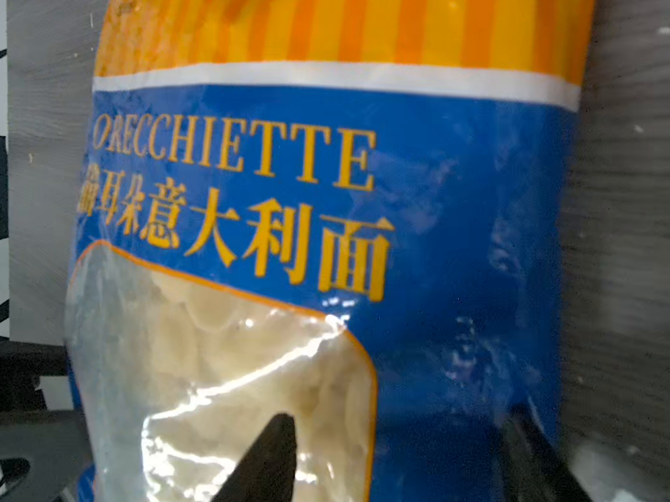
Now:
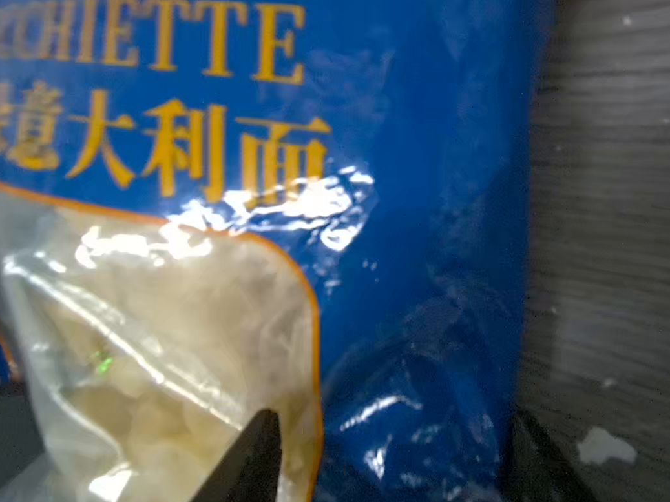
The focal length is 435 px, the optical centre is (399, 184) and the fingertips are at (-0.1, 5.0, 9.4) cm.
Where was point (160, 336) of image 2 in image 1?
[237, 388]
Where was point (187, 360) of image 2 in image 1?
[256, 410]
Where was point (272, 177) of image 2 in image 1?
[344, 263]
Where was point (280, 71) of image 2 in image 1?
[356, 180]
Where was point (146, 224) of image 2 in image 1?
[240, 296]
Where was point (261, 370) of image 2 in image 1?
[318, 421]
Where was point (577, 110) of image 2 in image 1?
[597, 203]
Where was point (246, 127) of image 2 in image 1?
[327, 223]
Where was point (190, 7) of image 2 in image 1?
[287, 128]
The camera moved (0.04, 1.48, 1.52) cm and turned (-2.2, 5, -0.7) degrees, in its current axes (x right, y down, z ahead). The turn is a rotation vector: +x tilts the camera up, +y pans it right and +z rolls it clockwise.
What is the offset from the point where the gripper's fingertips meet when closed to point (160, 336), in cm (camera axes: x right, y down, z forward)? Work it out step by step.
Match in image 1: (237, 388)
Lens distortion: small, but non-square pixels can throw off triangulation
Depth by eye ≈ 9.5 cm
Right of the camera ≈ -5.2 cm
Down from the camera ≈ 3.1 cm
Offset = (right, down, depth) - fingertips = (-5.2, 3.1, 9.5) - (-0.1, 5.0, 9.4) = (-5.1, -1.9, 0.1) cm
Between the fingers? no
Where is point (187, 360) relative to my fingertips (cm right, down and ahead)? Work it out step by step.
Match in image 1: (256, 410)
Lens distortion: small, but non-square pixels can throw off triangulation
Depth by eye ≈ 9.4 cm
Right of the camera ≈ -4.6 cm
Down from the camera ≈ 3.6 cm
Offset = (right, down, depth) - fingertips = (-4.6, 3.6, 9.4) - (-0.1, 5.0, 9.4) = (-4.5, -1.4, 0.0) cm
Between the fingers? maybe
